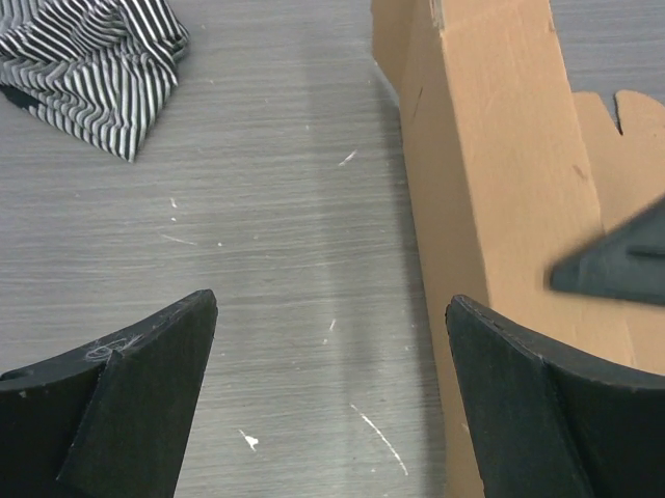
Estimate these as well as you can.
### What's the forward offset of the cardboard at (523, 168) from the fingertips along the tool axis? Tell me briefly.
About 3.5 in, forward only.

### How much lateral travel brings the tool tip in line with the cardboard? Answer in a sentence.
My estimate is 4.0 in to the right.

